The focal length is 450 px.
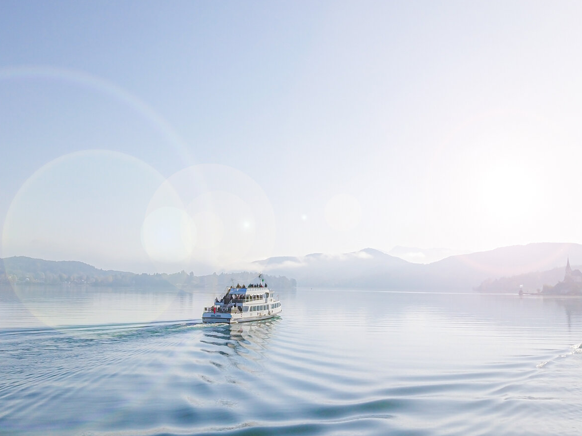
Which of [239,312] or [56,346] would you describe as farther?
[239,312]

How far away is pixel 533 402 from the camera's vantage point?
23888 mm

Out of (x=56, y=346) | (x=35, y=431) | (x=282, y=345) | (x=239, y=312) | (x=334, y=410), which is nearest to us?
(x=35, y=431)

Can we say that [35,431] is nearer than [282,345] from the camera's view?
Yes

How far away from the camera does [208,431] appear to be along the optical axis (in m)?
17.3

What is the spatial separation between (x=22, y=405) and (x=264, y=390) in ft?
38.2

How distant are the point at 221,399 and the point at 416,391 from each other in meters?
11.1

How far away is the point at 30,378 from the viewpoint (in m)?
25.9

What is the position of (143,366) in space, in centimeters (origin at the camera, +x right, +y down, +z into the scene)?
(-1024, 1051, 3188)

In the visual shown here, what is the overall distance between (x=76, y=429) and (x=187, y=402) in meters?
5.79

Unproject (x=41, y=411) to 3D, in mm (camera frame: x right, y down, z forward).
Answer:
(-10714, 8411, 19740)

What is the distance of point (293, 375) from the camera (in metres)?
30.1

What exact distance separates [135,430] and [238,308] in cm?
4811

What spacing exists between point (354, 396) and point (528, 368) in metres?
18.4

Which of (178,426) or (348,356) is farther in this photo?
(348,356)

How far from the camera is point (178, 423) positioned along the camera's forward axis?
18.3 m

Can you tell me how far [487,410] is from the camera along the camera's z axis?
2168 cm

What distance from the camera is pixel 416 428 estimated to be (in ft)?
60.6

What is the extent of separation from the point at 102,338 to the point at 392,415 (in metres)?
33.6

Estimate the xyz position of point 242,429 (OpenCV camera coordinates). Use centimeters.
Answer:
(-186, 829, 1764)

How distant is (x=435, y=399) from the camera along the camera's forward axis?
77.5 feet

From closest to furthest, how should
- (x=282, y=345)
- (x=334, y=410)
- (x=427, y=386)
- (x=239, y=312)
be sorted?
(x=334, y=410) < (x=427, y=386) < (x=282, y=345) < (x=239, y=312)

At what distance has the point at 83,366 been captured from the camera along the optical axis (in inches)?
1191
